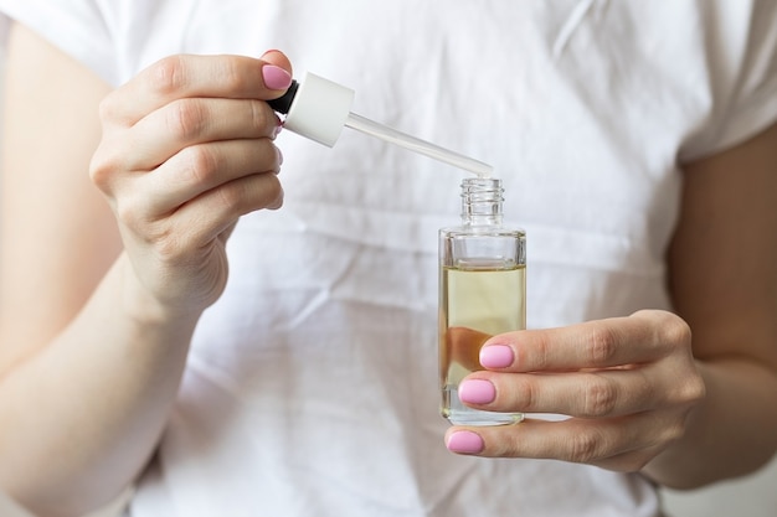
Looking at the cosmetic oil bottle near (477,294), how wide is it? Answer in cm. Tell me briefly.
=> My estimate is 3.2 centimeters.
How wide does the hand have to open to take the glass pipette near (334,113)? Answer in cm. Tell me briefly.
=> Maybe 2.0 centimeters.
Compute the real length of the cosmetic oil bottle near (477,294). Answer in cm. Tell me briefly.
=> 9.3 centimeters.
